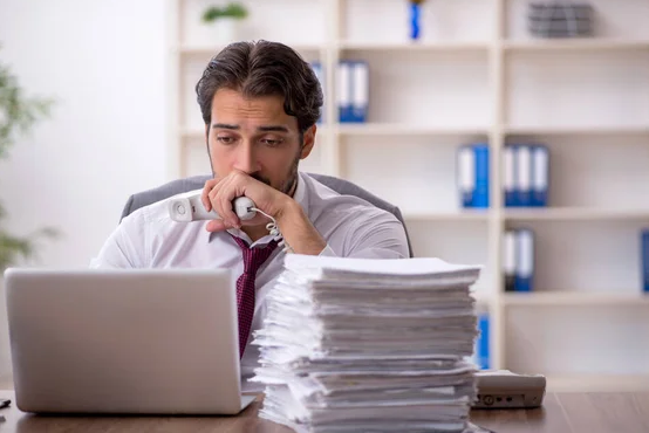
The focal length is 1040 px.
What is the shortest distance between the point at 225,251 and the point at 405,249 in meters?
0.41

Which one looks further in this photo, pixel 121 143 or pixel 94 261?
pixel 121 143

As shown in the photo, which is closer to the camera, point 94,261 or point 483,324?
point 94,261

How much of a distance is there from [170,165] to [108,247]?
91.7 inches

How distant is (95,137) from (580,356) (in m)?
2.48

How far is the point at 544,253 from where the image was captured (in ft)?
15.3

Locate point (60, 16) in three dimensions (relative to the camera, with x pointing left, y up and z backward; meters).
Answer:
(1.28, 0.97, -5.02)

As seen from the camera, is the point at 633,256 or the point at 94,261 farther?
the point at 633,256

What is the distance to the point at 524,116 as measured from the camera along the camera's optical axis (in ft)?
15.3

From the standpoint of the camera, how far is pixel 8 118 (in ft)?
15.8

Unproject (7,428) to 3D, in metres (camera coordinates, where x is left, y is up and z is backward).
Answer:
(0.44, -0.30, -1.46)

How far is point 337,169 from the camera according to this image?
461cm

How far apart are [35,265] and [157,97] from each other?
1.03 meters

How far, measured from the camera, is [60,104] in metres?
5.00

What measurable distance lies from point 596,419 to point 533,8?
3.30 meters

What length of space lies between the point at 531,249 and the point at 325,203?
228cm

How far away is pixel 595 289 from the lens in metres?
4.69

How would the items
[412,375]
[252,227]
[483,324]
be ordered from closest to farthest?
[412,375]
[252,227]
[483,324]

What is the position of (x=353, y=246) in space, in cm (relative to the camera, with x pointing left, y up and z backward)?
(-6, -7, -233)

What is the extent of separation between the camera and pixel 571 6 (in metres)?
4.55

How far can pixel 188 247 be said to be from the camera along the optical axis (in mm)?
2314

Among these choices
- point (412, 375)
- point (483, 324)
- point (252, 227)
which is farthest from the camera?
point (483, 324)

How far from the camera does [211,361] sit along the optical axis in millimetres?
1437
